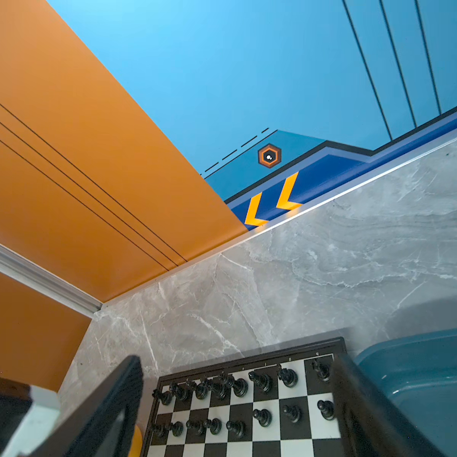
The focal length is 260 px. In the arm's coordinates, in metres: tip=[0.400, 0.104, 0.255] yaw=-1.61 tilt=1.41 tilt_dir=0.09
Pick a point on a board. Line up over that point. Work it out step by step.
Board: at (308, 438)
Spot straight below the gripper: below the image
Gap right in the image ~ -0.072 m
Gap up in the image ~ 0.030 m
Image right, in the arm's axes = (cos(yaw), sin(yaw)) = (cos(-1.61), sin(-1.61)) = (-0.039, -0.999)
Image up, in the arm's axes = (-sin(yaw), cos(yaw)) = (0.999, -0.039)
Move = gap right * image right + gap up * image up = -0.072 * (-0.039, -0.999) + 0.030 * (0.999, -0.039) = (0.033, 0.071) m
Target = tip + move = (0.400, 0.104) + (0.033, 0.071) = (0.433, 0.175) m
Length of the move = sqrt(0.033**2 + 0.071**2) = 0.078 m
Lined up before the move (within 0.02 m)? 0.078 >= 0.02, so no
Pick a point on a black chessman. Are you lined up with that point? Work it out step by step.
Black chessman: at (262, 379)
Spot straight below the gripper: below the image
Gap right in the image ~ -0.111 m
Gap up in the image ~ 0.087 m
Image right, in the arm's axes = (cos(yaw), sin(yaw)) = (cos(-1.61), sin(-1.61)) = (-0.039, -0.999)
Image up, in the arm's axes = (-sin(yaw), cos(yaw)) = (0.999, -0.039)
Move = gap right * image right + gap up * image up = -0.111 * (-0.039, -0.999) + 0.087 * (0.999, -0.039) = (0.091, 0.107) m
Target = tip + move = (0.400, 0.104) + (0.091, 0.107) = (0.491, 0.211) m
Length of the move = sqrt(0.091**2 + 0.107**2) = 0.140 m
Lined up (within 0.02 m)? 0.140 >= 0.02, so no
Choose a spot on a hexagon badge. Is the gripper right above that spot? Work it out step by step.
Hexagon badge: at (270, 153)
Spot straight below the gripper: below the image
Gap right in the image ~ -0.008 m
Gap up in the image ~ 0.400 m
Image right, in the arm's axes = (cos(yaw), sin(yaw)) = (cos(-1.61), sin(-1.61)) = (-0.039, -0.999)
Image up, in the arm's axes = (-sin(yaw), cos(yaw)) = (0.999, -0.039)
Move = gap right * image right + gap up * image up = -0.008 * (-0.039, -0.999) + 0.400 * (0.999, -0.039) = (0.400, -0.008) m
Target = tip + move = (0.400, 0.104) + (0.400, -0.008) = (0.800, 0.096) m
Length of the move = sqrt(0.400**2 + (-0.008)**2) = 0.400 m
Lined up (within 0.02 m)? 0.400 >= 0.02, so no
